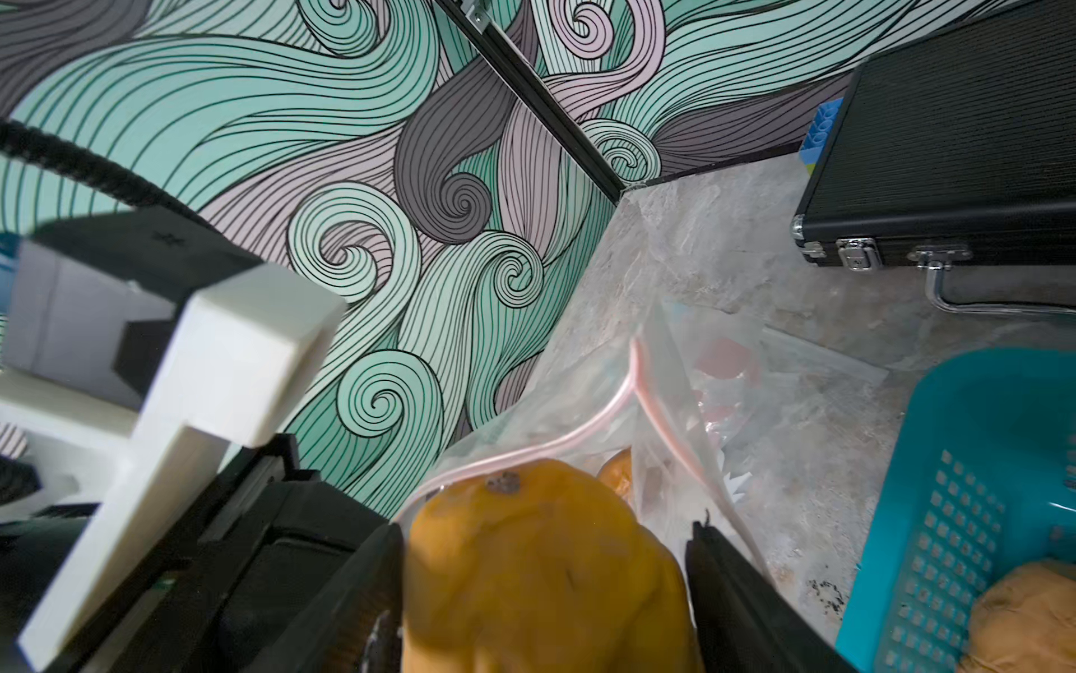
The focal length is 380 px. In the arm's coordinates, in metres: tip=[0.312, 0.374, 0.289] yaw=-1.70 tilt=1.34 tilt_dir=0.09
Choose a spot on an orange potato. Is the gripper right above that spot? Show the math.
Orange potato: at (541, 571)
Where the gripper would land: (550, 549)
Offset right in the image ~ 0.012 m (measured parallel to the ground, though from here the point appears left of the landing spot)
Offset up in the image ~ -0.010 m
Image right, in the arm's axes = (cos(yaw), sin(yaw)) = (cos(-1.70), sin(-1.70)) = (-0.129, -0.992)
Image up, in the arm's axes = (-sin(yaw), cos(yaw)) = (0.992, -0.129)
Move = offset right * image right + offset up * image up = 0.012 * (-0.129, -0.992) + (-0.010) * (0.992, -0.129) = (-0.011, -0.011) m
Target = tip + move = (0.312, 0.374) + (-0.011, -0.011) = (0.301, 0.363) m
Length of the move = sqrt((-0.011)**2 + (-0.011)**2) = 0.016 m
Lined up (within 0.02 m)? 0.016 < 0.02, so yes
